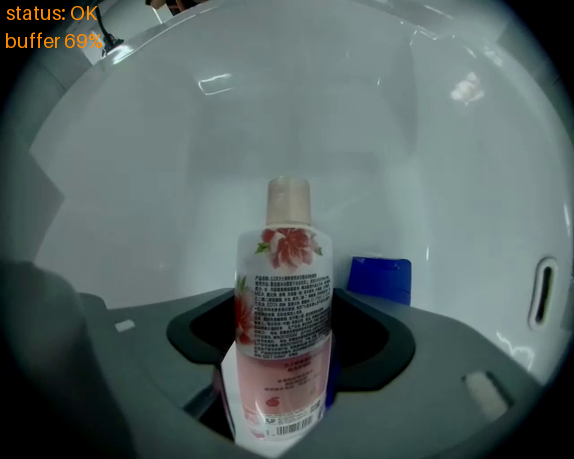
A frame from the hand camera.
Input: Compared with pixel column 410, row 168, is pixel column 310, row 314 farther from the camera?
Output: No
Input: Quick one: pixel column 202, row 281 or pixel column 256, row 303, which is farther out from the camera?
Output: Comparing how far pixel column 256, row 303 and pixel column 202, row 281 are from the camera, the farther is pixel column 202, row 281.
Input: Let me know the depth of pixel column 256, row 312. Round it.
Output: The range from the camera to pixel column 256, row 312 is 2 inches.
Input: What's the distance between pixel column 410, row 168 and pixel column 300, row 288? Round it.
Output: The 3D distance between pixel column 410, row 168 and pixel column 300, row 288 comes to 7 inches.
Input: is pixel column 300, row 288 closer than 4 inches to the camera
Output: Yes
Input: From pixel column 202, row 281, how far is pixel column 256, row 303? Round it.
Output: A string stretched from pixel column 202, row 281 to pixel column 256, row 303 would measure 5 inches.
